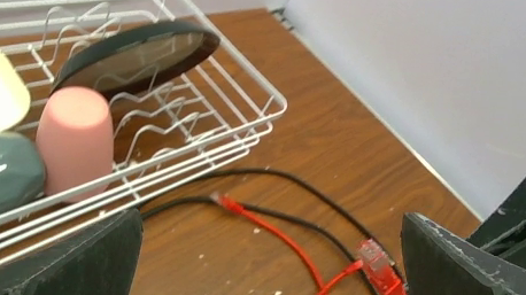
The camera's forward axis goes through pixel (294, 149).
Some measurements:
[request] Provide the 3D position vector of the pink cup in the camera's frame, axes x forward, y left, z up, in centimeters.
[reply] (40.4, 19.8, 2.2)
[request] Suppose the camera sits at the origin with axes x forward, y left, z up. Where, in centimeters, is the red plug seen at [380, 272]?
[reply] (18.8, -3.6, -5.2)
